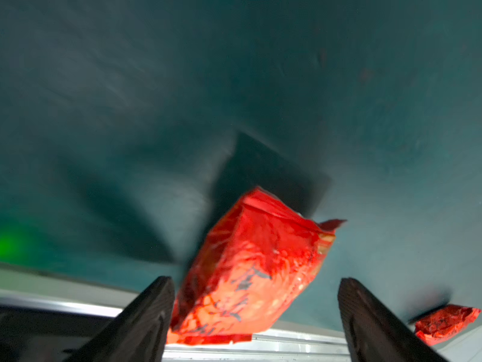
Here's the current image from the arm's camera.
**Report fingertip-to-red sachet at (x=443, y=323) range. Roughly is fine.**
~34 centimeters

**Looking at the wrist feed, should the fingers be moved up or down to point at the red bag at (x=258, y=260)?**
Up

